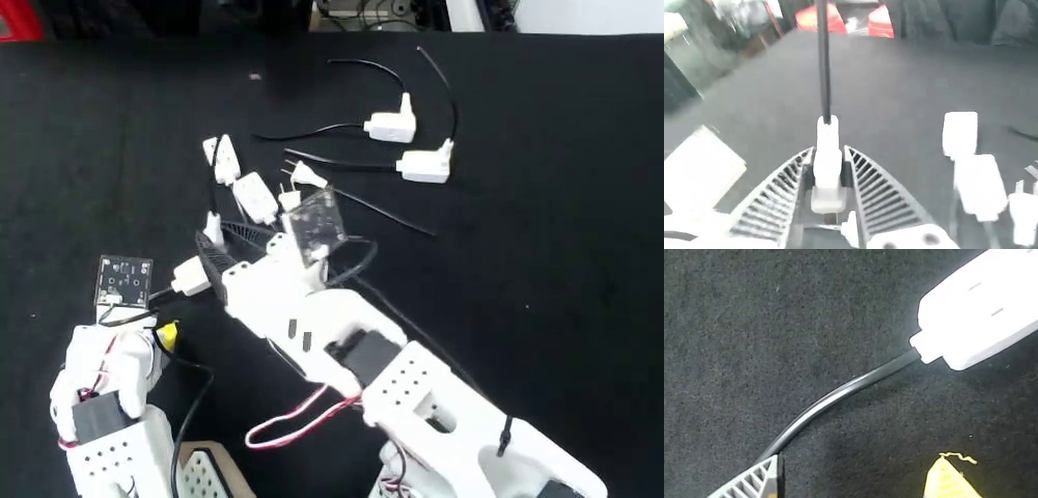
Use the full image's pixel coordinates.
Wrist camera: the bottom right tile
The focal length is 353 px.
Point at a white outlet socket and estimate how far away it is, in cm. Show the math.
Position in the image: (986, 294)
Edges: (968, 263), (1017, 340)
Span in pixels = √((1017 - 968)² + (340 - 263)²) = 91 px
True span ≈ 3.1 cm
Depth = focal length · true span / span in pixels = 353 · 3.1 / 91 = 12.0 cm
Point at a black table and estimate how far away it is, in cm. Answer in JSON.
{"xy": [675, 345], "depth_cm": 17.4}
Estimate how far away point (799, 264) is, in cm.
16.2
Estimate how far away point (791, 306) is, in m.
0.16
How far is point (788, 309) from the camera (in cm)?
16.0
